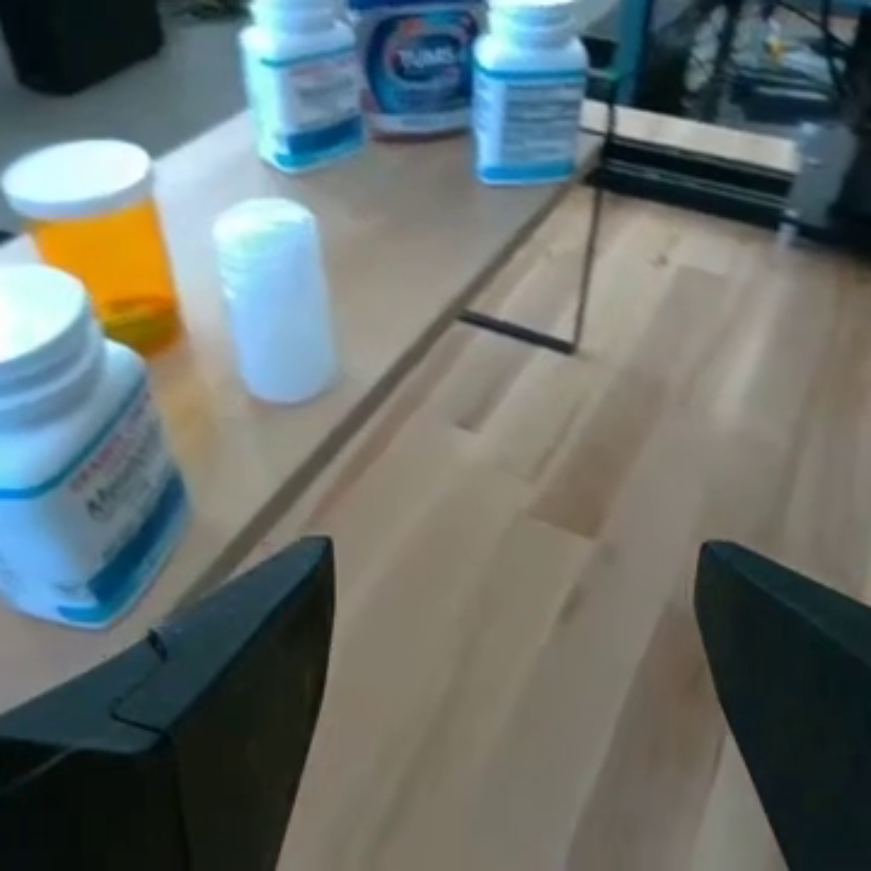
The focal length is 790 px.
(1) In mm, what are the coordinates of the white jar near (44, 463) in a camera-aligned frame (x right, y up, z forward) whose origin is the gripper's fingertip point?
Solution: (-99, 14, 58)
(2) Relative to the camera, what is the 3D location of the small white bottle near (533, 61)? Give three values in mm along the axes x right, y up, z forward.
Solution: (33, 171, 351)
